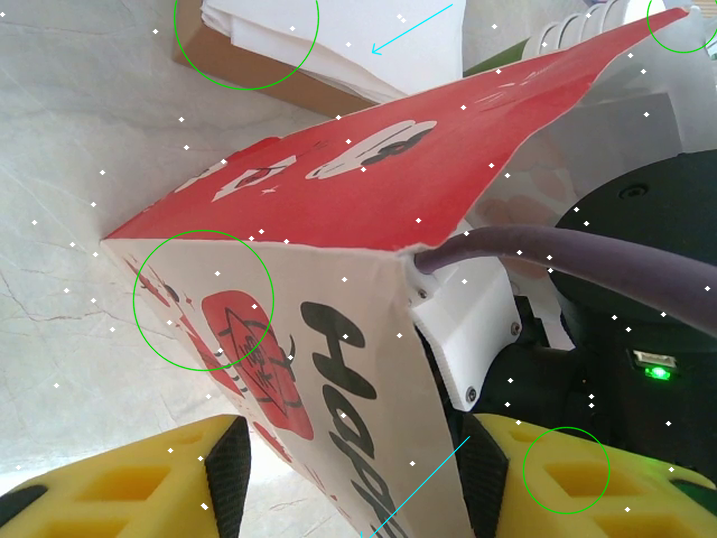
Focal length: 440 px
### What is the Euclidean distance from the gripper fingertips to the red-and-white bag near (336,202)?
52 millimeters, roughly.

